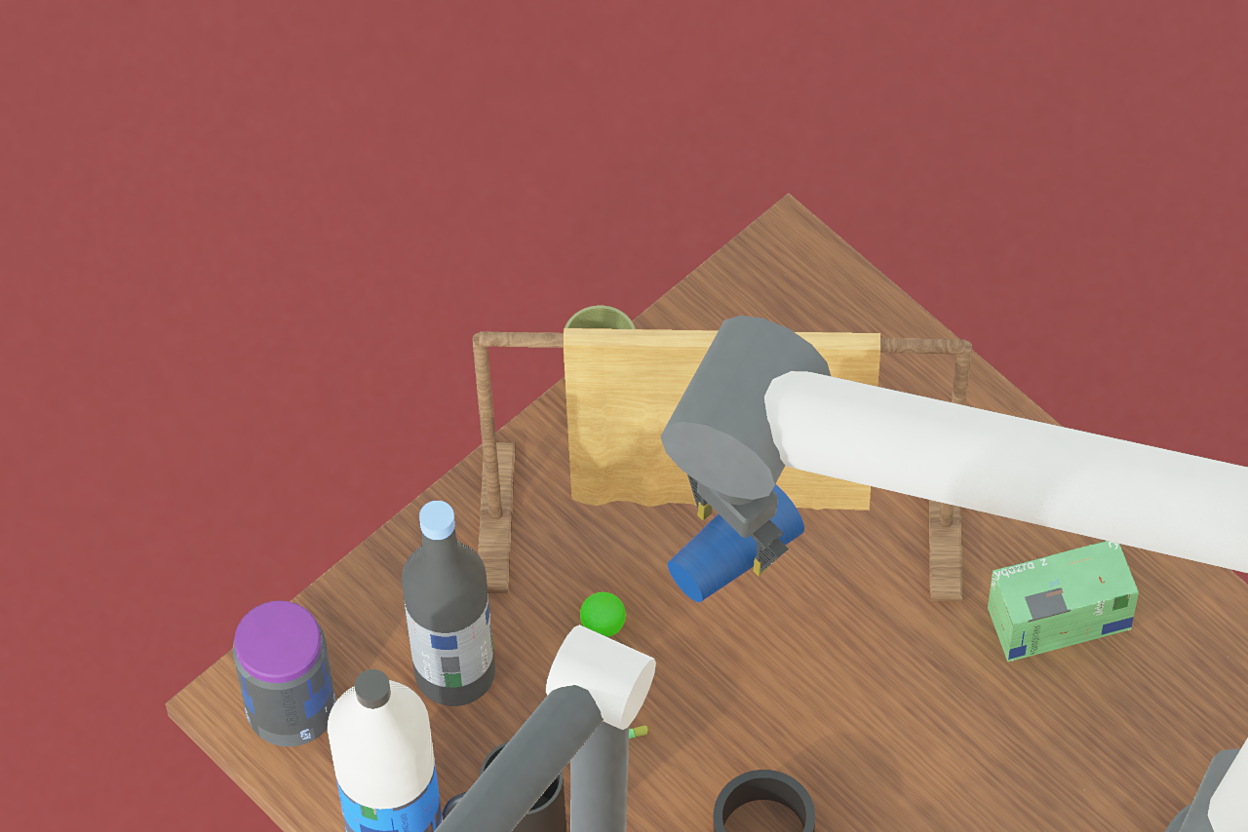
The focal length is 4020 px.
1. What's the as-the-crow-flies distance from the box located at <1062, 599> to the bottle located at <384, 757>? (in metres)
0.7 m
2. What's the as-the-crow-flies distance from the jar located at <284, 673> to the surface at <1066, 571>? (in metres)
0.7 m
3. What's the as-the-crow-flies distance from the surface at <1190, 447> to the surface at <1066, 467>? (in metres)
1.7 m
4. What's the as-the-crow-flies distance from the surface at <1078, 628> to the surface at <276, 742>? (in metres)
0.8 m
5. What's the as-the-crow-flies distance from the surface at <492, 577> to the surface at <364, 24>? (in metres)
1.5 m
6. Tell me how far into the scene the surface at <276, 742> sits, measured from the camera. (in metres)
3.7 m
